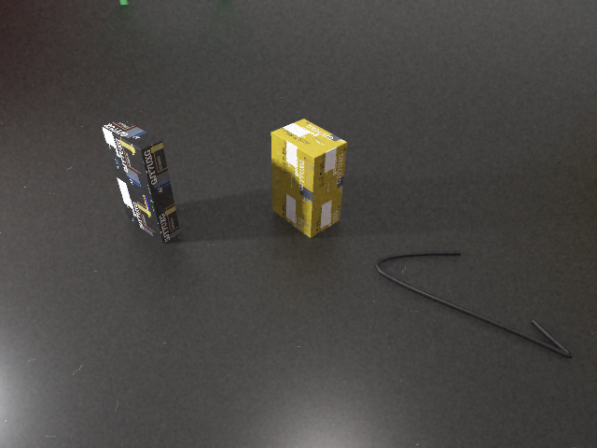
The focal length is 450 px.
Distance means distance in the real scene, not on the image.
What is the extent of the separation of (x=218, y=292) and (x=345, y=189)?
0.317 m

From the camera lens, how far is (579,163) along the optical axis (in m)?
0.906

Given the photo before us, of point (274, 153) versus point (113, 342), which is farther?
point (274, 153)

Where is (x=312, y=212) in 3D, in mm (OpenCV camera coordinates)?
(22, -18, 685)

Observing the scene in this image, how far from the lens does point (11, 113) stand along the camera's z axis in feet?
3.304

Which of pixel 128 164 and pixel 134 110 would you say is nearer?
pixel 128 164

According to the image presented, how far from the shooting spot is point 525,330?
1.932 ft

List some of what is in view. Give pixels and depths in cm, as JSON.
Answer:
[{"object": "box", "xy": [307, 175], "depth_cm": 65.0}]

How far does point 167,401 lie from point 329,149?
382 millimetres

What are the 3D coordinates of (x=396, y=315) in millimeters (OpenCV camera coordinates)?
(134, 123, 605)

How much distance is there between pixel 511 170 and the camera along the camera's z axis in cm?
88.2

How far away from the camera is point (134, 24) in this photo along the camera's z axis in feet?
4.875

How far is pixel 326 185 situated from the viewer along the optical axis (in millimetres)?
672

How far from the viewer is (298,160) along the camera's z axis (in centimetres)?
64.9

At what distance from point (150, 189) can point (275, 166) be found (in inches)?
7.46

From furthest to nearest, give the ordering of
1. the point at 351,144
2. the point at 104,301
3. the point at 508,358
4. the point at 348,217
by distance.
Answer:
the point at 351,144 → the point at 348,217 → the point at 104,301 → the point at 508,358

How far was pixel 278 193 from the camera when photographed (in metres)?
0.731

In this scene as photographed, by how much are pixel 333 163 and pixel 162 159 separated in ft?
0.792
